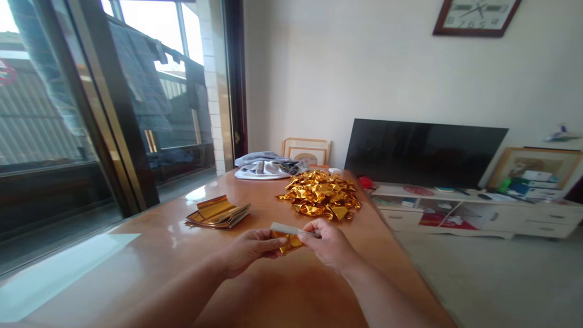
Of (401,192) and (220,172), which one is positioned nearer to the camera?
(401,192)

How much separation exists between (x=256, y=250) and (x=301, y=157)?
151.7cm

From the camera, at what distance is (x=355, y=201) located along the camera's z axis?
2.171ft

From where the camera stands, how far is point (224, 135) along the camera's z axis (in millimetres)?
1615

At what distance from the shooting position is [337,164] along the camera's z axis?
64.23 inches

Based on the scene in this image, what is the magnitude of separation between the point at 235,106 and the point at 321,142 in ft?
2.820

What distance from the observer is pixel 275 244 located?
1.066 ft

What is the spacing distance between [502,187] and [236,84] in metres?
2.808

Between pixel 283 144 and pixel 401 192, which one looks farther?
pixel 283 144

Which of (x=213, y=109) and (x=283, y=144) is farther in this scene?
(x=283, y=144)

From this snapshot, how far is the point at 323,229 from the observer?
0.328 metres

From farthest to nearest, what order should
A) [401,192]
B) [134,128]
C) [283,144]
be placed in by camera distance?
[283,144] → [401,192] → [134,128]

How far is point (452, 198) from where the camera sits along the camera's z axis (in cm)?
132.0

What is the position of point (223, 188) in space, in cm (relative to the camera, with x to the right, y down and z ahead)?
(-67.6, 34.0, 179.6)

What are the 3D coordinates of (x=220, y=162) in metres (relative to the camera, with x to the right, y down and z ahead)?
(-0.687, -0.013, 1.771)

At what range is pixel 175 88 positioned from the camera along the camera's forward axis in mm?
4050

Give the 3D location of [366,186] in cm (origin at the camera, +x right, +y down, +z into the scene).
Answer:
(68.2, 27.1, 145.7)

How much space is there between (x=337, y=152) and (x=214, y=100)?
1.202 m

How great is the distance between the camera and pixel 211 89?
4.823 feet

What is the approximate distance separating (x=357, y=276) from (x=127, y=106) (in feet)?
3.255

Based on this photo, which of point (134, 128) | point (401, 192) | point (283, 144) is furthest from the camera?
point (283, 144)

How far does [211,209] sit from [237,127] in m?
1.154

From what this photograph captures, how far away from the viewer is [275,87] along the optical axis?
157.4 centimetres
